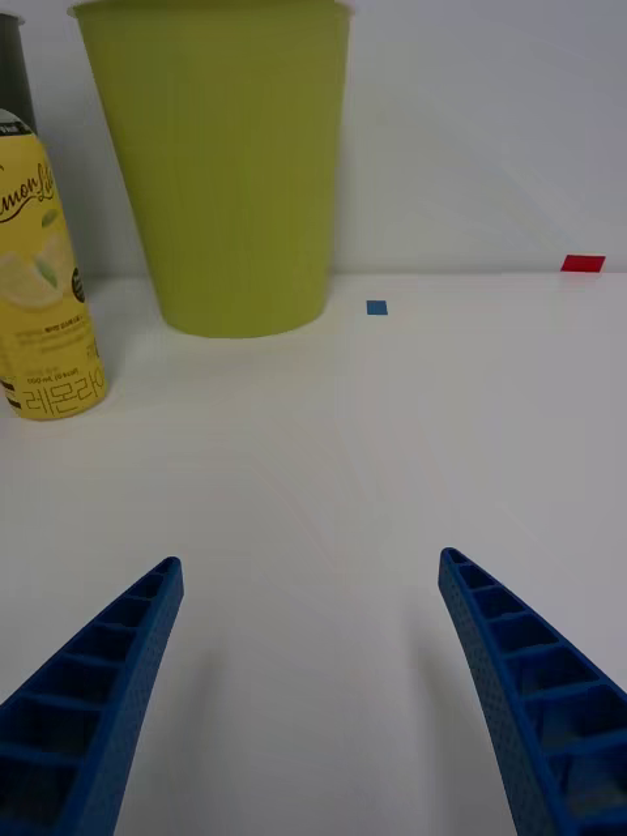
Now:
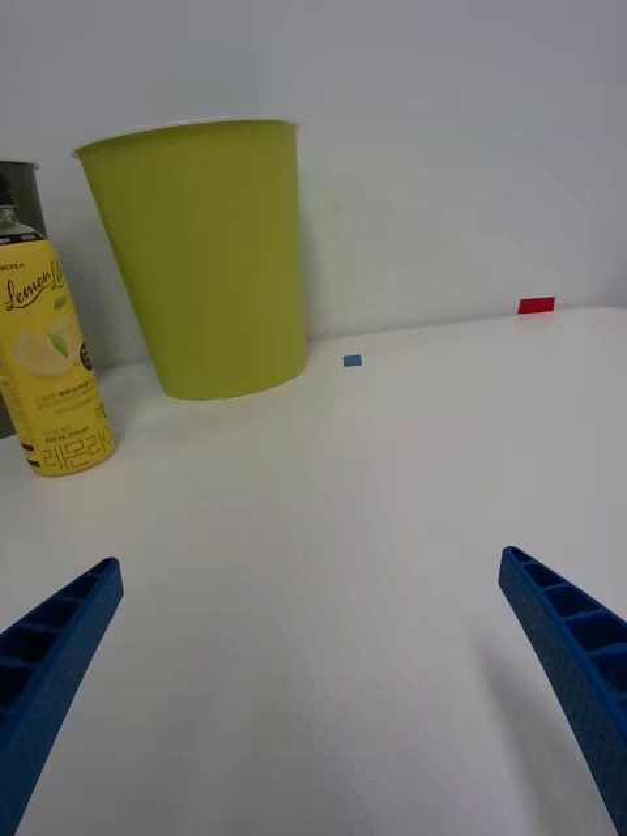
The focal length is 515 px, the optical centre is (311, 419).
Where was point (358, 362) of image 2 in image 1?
[383, 310]
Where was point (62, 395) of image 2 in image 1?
[48, 331]
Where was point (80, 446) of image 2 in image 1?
[68, 389]
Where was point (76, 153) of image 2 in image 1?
[73, 10]
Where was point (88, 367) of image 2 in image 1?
[80, 298]
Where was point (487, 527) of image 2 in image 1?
[535, 557]
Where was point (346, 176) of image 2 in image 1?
[397, 84]
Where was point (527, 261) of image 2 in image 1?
[583, 213]
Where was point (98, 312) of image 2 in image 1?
[93, 215]
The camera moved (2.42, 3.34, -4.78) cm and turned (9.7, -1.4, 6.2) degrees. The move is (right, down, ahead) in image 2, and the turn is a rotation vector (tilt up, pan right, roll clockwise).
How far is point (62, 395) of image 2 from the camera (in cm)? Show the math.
Match in image 1: (48, 331)
Lens distortion: small
Corrected for the turn = (48, 331) rotated by (-9.7, 1.4, -6.2) degrees = (63, 447)
Shift in y = 447 - 395 = 52 px
Pixels from centre = 447 - 419 = 28 px
Depth = (focal length * move down - pixels from centre * move ahead) / shift = (515 * 3.34 - 28 * (-4.78)) / 52 = (1720.1 - (-133.84)) / 52 = 1853.94 / 52 = 35.7 cm
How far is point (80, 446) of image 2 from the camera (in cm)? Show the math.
Match in image 1: (68, 389)
Lens distortion: small
Corrected for the turn = (68, 389) rotated by (-9.7, 1.4, -6.2) degrees = (84, 502)
Shift in y = 502 - 446 = 56 px
Pixels from centre = 502 - 419 = 83 px
Depth = (focal length * move down - pixels from centre * move ahead) / shift = (515 * 3.34 - 83 * (-4.78)) / 56 = (1720.1 - (-396.74)) / 56 = 2116.84 / 56 = 37.8 cm
